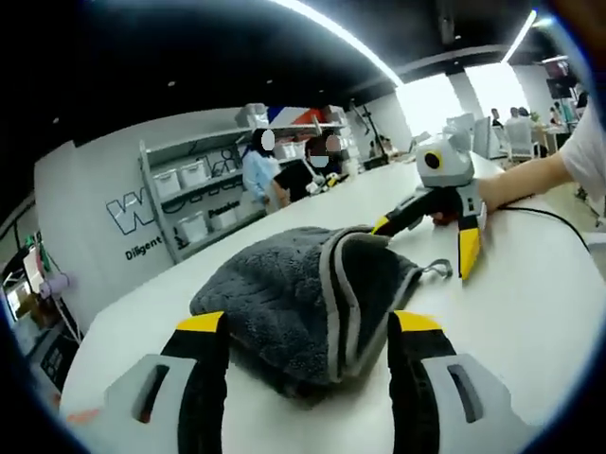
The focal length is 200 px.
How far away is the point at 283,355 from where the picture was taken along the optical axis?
3.64 inches

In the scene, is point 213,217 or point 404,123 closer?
point 213,217

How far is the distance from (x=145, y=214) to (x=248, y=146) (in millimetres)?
2000

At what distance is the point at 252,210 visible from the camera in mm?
2468

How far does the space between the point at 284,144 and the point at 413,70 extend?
4.447 meters

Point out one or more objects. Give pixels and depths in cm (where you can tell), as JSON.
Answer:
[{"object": "white table", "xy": [530, 322]}, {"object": "black cable", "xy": [562, 219]}, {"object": "dark grey towel", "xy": [303, 288], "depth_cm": 10.8}]

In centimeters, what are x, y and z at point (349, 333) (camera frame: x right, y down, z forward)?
(2.2, 5.5, 9.2)

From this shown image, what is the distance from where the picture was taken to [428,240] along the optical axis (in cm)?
24.0

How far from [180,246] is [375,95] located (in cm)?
611.6

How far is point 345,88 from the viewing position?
4216mm

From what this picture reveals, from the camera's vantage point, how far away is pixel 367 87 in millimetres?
4525

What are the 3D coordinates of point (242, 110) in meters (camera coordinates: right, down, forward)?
(-0.982, -1.796, 2.590)

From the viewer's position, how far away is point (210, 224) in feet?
8.402

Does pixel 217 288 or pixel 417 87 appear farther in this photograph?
pixel 417 87

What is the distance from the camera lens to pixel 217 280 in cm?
16.1

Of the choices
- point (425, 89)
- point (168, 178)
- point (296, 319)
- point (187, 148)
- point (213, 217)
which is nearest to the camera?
point (296, 319)

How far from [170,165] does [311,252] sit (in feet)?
9.304

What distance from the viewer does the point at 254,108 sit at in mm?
2568
